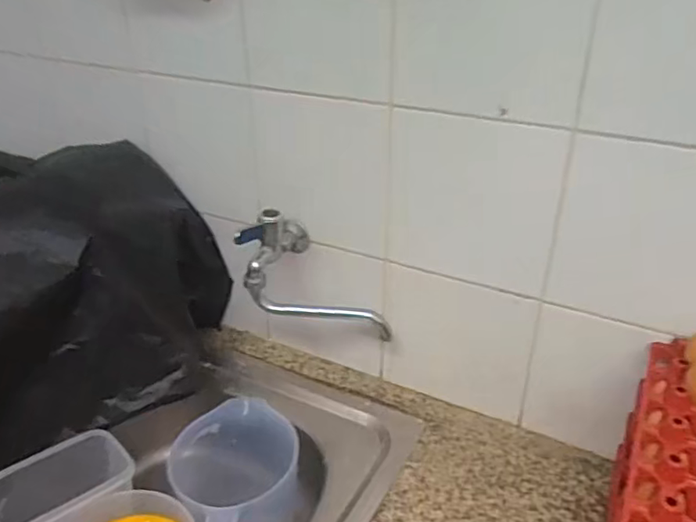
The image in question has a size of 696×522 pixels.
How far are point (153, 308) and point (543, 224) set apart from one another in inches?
19.56

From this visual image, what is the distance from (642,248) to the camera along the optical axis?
611 millimetres

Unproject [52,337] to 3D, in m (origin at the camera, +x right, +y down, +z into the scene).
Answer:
(-0.349, 0.091, 0.693)

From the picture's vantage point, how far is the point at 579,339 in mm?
700

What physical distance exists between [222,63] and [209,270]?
0.31 m

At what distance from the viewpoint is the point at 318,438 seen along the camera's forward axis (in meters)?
0.78

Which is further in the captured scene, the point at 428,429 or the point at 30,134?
the point at 30,134

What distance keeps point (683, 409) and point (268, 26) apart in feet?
2.02

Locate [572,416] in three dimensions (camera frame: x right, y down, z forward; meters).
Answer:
(0.287, 0.199, 0.751)

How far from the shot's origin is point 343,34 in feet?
2.19

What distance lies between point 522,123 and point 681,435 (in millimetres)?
332

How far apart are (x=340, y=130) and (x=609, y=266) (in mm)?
350

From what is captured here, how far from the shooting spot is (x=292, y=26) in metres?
0.70

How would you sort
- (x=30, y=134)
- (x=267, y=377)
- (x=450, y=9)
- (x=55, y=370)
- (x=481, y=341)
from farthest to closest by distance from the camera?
(x=30, y=134) → (x=267, y=377) → (x=481, y=341) → (x=55, y=370) → (x=450, y=9)

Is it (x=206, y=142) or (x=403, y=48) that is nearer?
(x=403, y=48)

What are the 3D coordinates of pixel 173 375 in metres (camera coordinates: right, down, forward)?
(-0.223, 0.146, 0.749)

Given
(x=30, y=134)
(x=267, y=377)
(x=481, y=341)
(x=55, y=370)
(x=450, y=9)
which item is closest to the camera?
(x=450, y=9)

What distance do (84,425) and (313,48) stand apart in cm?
53.9

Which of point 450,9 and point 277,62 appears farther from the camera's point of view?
point 277,62

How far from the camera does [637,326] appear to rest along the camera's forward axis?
65.7 centimetres

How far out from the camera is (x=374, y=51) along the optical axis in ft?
2.15

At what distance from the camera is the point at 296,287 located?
0.87m

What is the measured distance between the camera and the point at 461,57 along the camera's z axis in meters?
0.62
